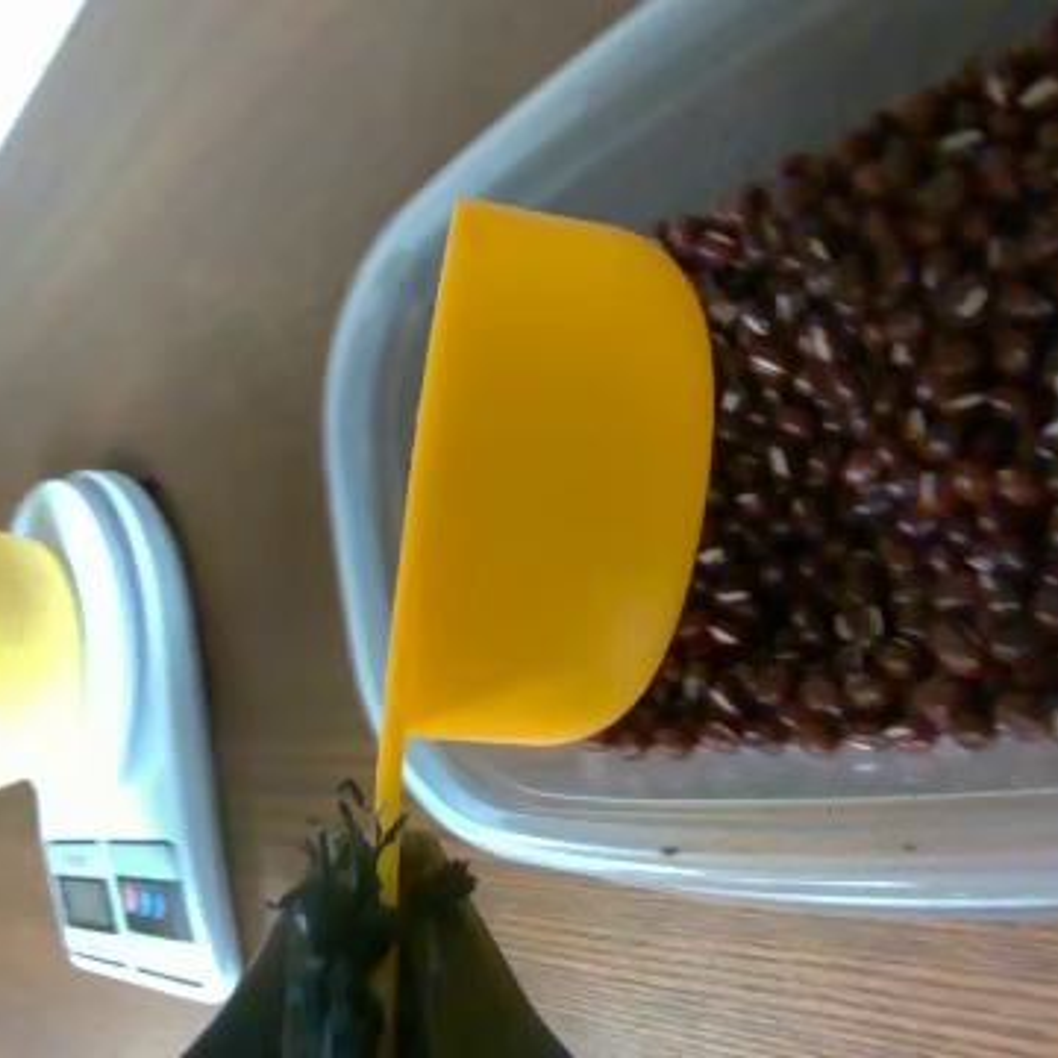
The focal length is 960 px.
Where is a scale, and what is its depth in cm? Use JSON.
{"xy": [51, 689], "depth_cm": 36.8}
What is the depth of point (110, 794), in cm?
39.7
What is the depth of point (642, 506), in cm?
10.3
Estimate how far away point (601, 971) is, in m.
0.23
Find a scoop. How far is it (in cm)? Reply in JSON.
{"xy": [565, 398], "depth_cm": 10.1}
